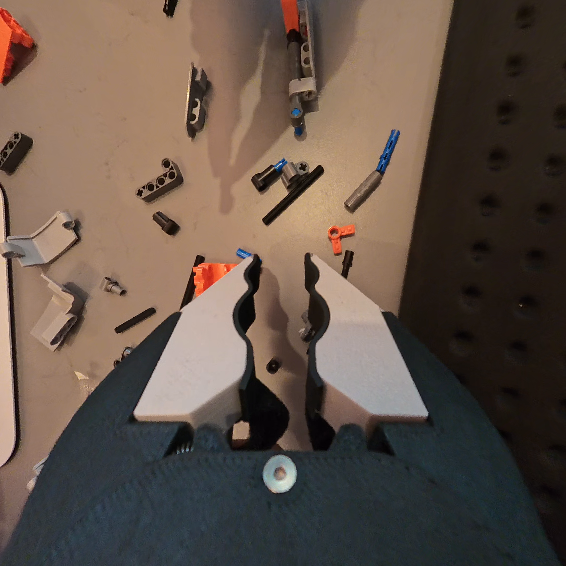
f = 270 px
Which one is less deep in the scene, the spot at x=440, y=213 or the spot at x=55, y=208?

the spot at x=440, y=213

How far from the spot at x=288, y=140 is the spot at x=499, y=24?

110 mm

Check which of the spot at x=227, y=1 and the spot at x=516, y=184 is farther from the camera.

the spot at x=227, y=1

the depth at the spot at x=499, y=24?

127 mm

